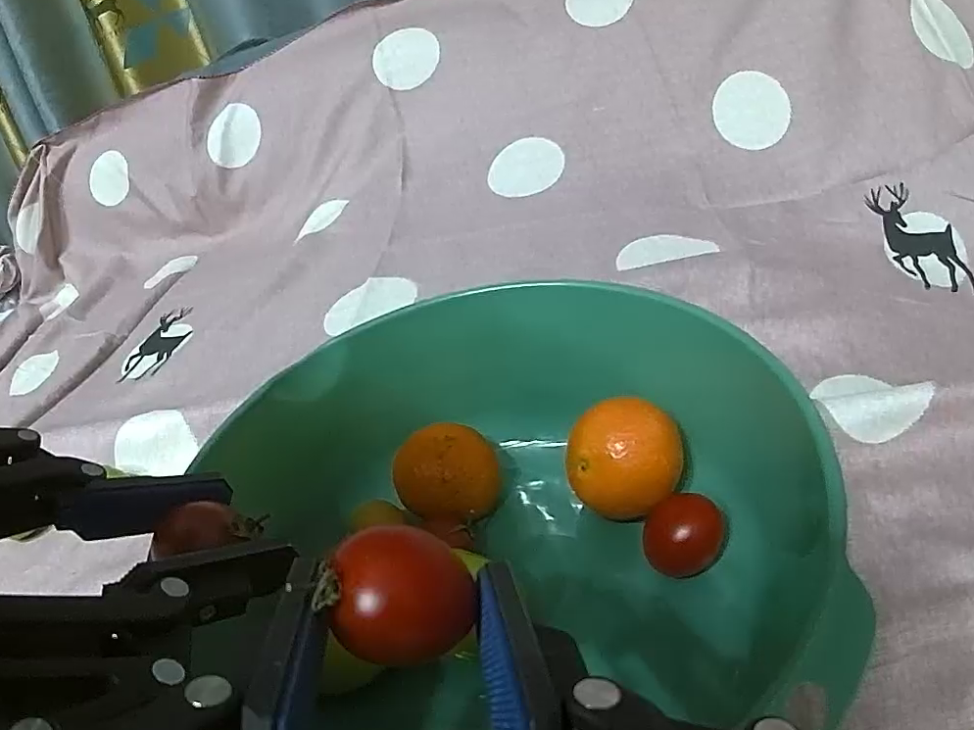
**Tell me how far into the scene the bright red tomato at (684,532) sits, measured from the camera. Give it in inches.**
~7.4 inches

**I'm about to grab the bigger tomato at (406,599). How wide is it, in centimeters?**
~2.5 centimeters

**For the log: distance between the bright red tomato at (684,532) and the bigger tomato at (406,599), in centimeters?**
~12.8 centimeters

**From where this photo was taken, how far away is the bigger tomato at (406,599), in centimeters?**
~10.2 centimeters

